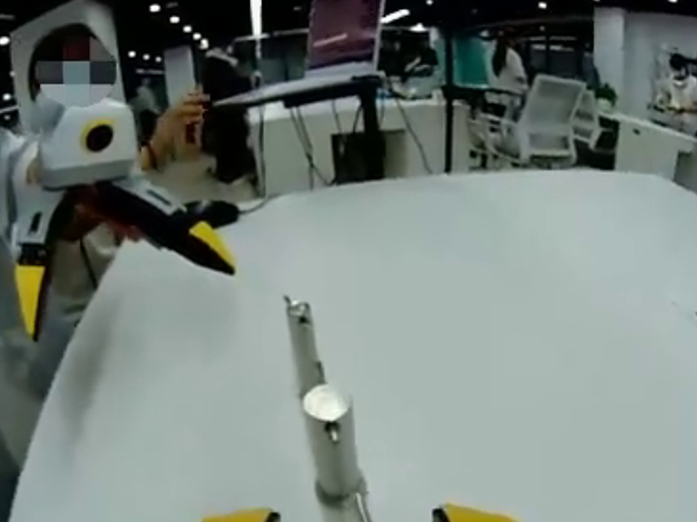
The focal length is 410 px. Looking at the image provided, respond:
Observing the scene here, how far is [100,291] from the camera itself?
40.0 cm

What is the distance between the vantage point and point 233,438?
0.211 m

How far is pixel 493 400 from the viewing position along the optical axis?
0.740 feet

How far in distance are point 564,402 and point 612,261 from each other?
249 mm

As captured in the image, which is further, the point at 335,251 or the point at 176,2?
the point at 176,2

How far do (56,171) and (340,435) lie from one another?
9.14 inches

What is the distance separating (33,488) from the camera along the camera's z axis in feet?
0.551

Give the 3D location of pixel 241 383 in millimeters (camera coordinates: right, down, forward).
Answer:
(-72, 80, 255)

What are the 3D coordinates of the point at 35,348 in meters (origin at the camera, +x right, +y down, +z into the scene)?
(-0.291, 0.067, 0.288)

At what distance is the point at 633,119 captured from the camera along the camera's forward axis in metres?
2.655

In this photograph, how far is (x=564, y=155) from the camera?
218.6 cm

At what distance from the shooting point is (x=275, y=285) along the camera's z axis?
1.217ft

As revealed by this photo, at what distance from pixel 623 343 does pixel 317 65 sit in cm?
84.7

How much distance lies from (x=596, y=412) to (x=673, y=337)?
140mm

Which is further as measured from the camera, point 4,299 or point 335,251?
point 335,251

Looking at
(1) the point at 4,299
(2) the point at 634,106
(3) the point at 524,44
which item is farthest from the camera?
(3) the point at 524,44

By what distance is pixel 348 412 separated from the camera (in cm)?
14.6

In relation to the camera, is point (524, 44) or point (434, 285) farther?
point (524, 44)

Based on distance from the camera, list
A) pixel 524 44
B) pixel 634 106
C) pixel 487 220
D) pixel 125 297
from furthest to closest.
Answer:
pixel 524 44 > pixel 634 106 > pixel 487 220 > pixel 125 297

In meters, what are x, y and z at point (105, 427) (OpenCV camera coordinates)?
(-0.164, 0.104, 0.219)

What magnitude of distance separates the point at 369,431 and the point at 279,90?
0.601 m

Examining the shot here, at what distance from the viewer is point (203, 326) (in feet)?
1.052

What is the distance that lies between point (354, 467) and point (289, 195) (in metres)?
0.511
